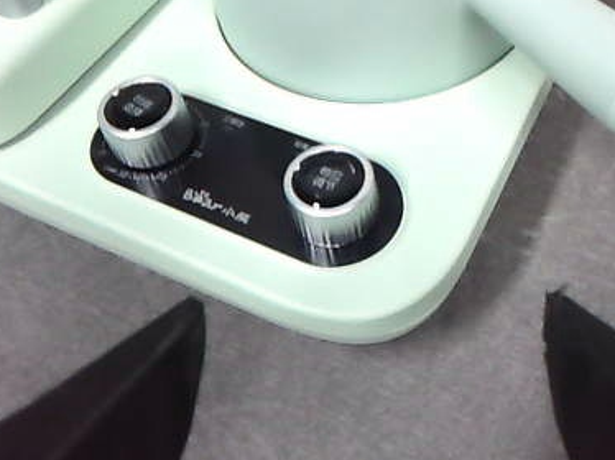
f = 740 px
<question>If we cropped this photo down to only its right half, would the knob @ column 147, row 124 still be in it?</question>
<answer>No.</answer>
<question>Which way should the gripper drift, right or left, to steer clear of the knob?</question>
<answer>Right.</answer>
